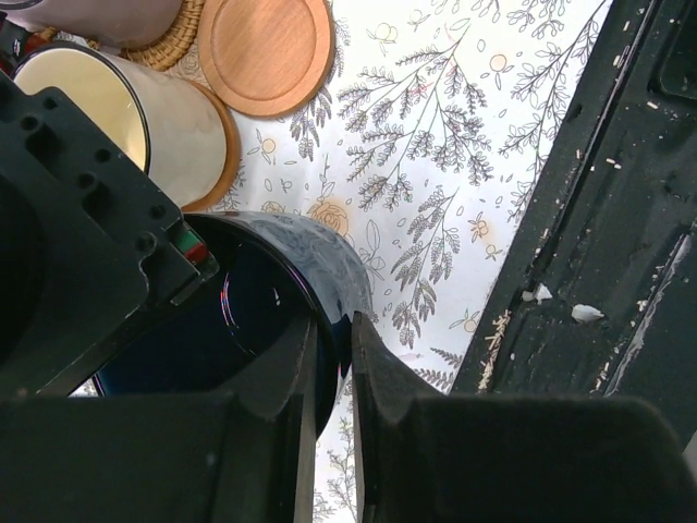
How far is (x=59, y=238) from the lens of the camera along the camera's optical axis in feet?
0.29

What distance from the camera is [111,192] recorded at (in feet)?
0.32

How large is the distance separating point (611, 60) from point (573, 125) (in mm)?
38

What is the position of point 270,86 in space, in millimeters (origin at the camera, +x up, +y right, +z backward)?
(112, -44, -268)

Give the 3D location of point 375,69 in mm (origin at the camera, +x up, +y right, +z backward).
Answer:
(119, 21, -257)

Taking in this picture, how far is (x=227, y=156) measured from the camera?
0.28 metres

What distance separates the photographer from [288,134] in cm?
27.9

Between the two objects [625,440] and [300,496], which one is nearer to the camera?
[625,440]

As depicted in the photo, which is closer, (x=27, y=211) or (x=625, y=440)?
(x=625, y=440)

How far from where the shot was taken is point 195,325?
6.84 inches

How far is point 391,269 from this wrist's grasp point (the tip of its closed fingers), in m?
0.14

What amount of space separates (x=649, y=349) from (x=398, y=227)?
0.17 m

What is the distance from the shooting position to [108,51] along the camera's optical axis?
10.83 inches

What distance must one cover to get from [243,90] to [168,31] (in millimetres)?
64

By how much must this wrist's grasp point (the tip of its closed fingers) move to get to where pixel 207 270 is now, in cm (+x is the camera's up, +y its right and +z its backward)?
(1.7, -3.3, 3.8)

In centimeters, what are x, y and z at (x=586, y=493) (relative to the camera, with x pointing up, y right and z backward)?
(-1.6, 1.7, -2.9)

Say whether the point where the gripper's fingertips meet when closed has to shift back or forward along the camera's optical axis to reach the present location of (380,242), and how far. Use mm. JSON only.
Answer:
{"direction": "forward", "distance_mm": 132}

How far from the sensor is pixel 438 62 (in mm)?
249

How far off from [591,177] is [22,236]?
271 millimetres

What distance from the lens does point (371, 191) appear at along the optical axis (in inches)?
10.82

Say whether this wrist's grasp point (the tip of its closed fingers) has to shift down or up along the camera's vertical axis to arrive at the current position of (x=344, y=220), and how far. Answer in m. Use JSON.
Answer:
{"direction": "up", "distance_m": 0.048}

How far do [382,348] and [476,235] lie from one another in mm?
184

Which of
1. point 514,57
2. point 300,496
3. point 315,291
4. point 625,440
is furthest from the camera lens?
point 514,57

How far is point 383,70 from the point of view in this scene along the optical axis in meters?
0.26

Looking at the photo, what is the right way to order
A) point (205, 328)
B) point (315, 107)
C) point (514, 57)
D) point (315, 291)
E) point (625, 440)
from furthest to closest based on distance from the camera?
point (315, 107) > point (514, 57) > point (205, 328) > point (315, 291) > point (625, 440)

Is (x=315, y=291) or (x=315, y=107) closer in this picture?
(x=315, y=291)

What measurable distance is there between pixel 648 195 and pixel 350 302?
20.3 centimetres
